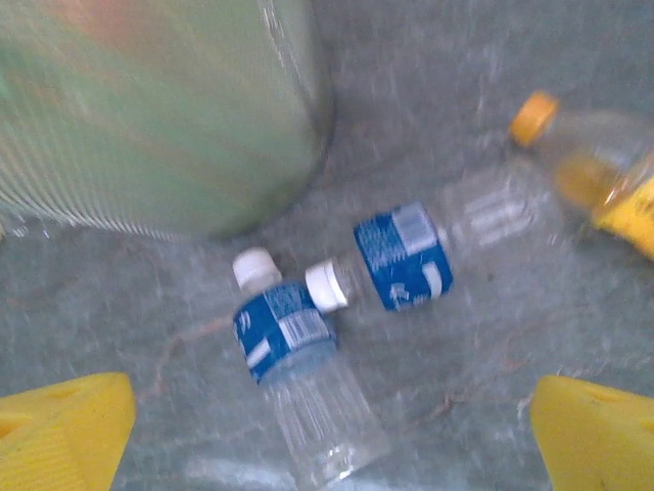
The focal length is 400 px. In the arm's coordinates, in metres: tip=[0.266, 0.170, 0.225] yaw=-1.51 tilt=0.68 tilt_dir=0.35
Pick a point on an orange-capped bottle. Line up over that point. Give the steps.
Orange-capped bottle: pixel (593, 169)
Spot straight below the gripper: (396, 343)
Offset right in the image ≈ 0.125 m
Offset up in the image ≈ 0.106 m
Image right, in the arm's axes = (cos(yaw), sin(yaw)) = (cos(-1.51), sin(-1.51)) = (0.061, -0.998)
Image up, in the arm's axes = (-sin(yaw), cos(yaw)) = (0.998, 0.061)
Move = offset right × image right + offset up × image up = 0.125 × (0.061, -0.998) + 0.106 × (0.998, 0.061) = (0.113, -0.118) m
Goal = tip + move = (0.266, 0.170) + (0.113, -0.118) = (0.379, 0.052) m
Length of the move = √(0.113² + (-0.118)²) = 0.163 m
Lined up before the move (within 0.02 m)? 0.163 ≥ 0.02, so no
